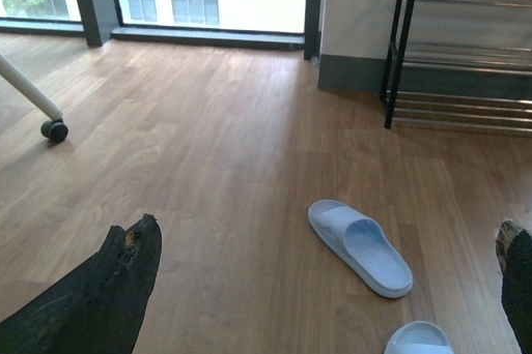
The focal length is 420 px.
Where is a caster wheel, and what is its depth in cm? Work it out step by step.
Pixel: (54, 129)
Opposite edges: (45, 121), (63, 139)
Size in pixels = sqrt((63 - 45)^2 + (139 - 121)^2) = 25 px
Physical size ≈ 6.1 cm
Depth = focal length * physical size / size in pixels = 420 * 6.1 / 25 = 102.5 cm
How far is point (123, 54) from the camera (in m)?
1.559
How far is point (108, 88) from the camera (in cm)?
131.2
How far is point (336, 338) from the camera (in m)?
0.615
